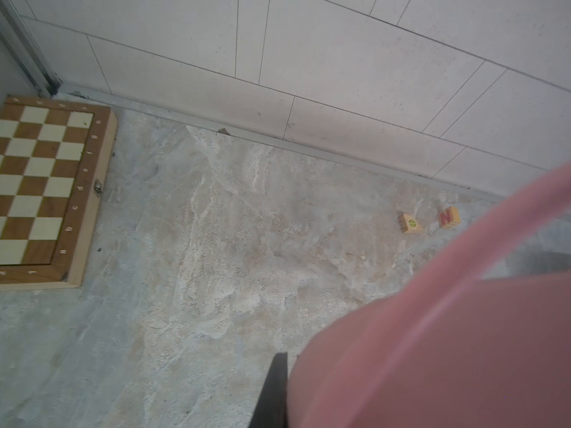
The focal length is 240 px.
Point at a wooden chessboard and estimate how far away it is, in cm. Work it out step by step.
Position in the image: (29, 195)
Endpoints: (8, 289), (49, 100)
Apparent size = sqrt((49 - 8)^2 + (289 - 100)^2) = 193 px
Real size: about 24.0 cm
Distance = focal length * real size / apparent size = 240 * 24.0 / 193 = 29.8 cm
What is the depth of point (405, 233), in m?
0.421
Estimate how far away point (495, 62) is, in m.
0.327
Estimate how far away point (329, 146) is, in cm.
47.3
